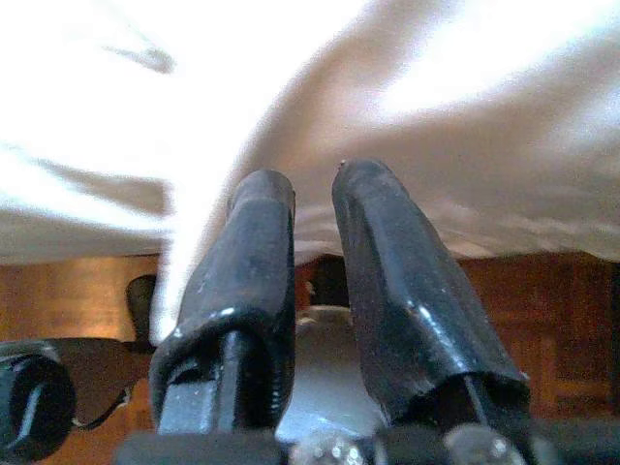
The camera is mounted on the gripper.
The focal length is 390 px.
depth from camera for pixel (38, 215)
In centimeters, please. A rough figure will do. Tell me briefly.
Pixel (38, 215) is at a depth of 21 centimeters.
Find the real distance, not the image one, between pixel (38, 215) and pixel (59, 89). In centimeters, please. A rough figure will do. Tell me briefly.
Between pixel (38, 215) and pixel (59, 89), the distance is 7 centimeters.
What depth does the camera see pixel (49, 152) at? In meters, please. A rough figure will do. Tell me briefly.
Measured from the camera, pixel (49, 152) is 0.19 meters away.
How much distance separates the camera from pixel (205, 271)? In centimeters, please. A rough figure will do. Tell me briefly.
Pixel (205, 271) sits 6 centimeters from the camera.
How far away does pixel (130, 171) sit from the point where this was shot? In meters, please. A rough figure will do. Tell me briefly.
From the viewpoint of this photo, pixel (130, 171) is 0.18 meters away.
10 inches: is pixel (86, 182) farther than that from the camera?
nope
